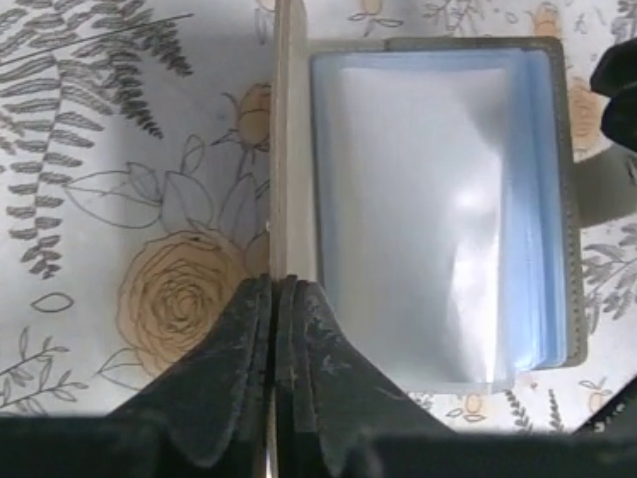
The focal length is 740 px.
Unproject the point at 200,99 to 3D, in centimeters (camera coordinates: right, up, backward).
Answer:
(-3.2, 3.8, -19.5)

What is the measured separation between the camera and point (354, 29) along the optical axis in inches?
8.98

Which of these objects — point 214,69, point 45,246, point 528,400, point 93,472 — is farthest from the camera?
point 528,400

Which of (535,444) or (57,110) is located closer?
(535,444)

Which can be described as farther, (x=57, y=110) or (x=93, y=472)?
(x=57, y=110)

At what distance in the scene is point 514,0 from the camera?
0.903 ft

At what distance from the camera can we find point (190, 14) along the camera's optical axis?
0.634 ft

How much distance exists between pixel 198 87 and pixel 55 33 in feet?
0.131

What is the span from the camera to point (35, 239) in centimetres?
16.9

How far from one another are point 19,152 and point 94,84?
25mm

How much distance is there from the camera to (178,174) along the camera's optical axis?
0.628ft

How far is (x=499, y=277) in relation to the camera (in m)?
0.210

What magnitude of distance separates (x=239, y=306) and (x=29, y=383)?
0.074 m

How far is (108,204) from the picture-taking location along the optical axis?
0.180m

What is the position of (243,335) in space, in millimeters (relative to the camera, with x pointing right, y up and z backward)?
(-11, -14, -107)

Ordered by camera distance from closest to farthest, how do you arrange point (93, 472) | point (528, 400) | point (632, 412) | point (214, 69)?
point (93, 472), point (214, 69), point (528, 400), point (632, 412)

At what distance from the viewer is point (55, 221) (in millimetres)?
172

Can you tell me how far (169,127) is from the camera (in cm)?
19.0

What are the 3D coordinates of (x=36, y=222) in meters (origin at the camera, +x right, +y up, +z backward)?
(-0.066, 0.004, -0.170)

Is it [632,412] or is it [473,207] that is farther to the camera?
[632,412]

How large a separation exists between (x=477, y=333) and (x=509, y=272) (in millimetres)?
20

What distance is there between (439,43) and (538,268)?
2.81 inches

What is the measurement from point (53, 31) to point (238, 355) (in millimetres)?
111
